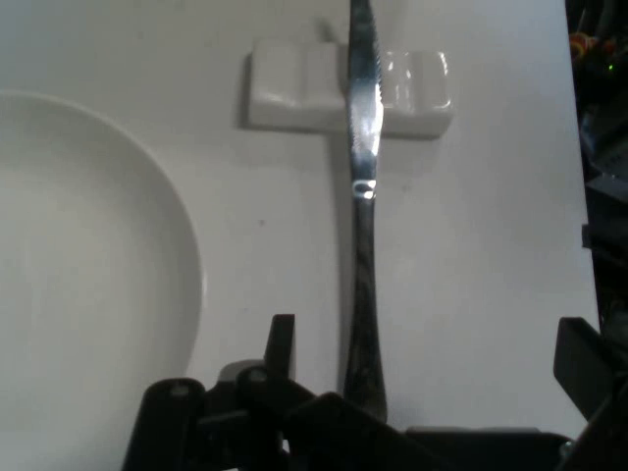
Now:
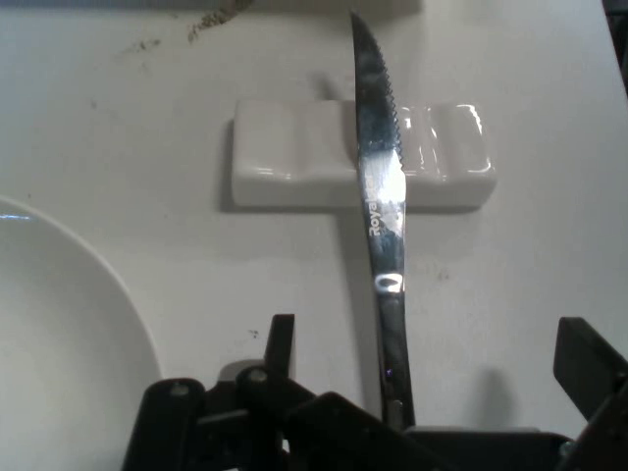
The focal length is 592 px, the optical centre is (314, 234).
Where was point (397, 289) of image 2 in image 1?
[370, 196]
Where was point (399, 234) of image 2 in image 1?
[375, 152]
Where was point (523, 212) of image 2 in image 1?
[473, 142]
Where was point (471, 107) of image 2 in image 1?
[441, 54]
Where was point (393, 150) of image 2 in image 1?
[375, 87]
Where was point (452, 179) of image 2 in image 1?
[420, 112]
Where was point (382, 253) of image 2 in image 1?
[360, 166]
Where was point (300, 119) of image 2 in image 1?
[304, 57]
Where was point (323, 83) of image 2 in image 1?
[324, 27]
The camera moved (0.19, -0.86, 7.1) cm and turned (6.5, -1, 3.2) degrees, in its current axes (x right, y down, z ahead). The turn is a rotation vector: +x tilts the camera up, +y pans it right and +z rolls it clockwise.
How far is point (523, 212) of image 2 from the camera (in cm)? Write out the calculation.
Same point in image 1: (473, 142)
Lens distortion: small
With the camera's turn undone = (473, 142) rotated by (-6.5, 1, -3.2) degrees = (479, 201)
Disparity in x = 479 - 523 = -44 px
Pixels from centre = 479 - 314 = 165 px
Depth = (focal length * move right - pixels from centre * move ahead) / disparity = (592 * 0.19 - 165 * 7.1) / (-44) = (112.48 - 1171.5) / (-44) = -1059.02 / (-44) = 24.1 cm
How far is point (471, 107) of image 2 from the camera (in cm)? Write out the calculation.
Same point in image 1: (441, 54)
Lens distortion: small
With the camera's turn undone = (441, 54) rotated by (-6.5, 1, -3.2) degrees = (440, 118)
Disparity in x = 440 - 471 = -31 px
Pixels from centre = 440 - 314 = 126 px
Depth = (focal length * move right - pixels from centre * move ahead) / disparity = (592 * 0.19 - 126 * 7.1) / (-31) = (112.48 - 894.6) / (-31) = -782.12 / (-31) = 25.2 cm
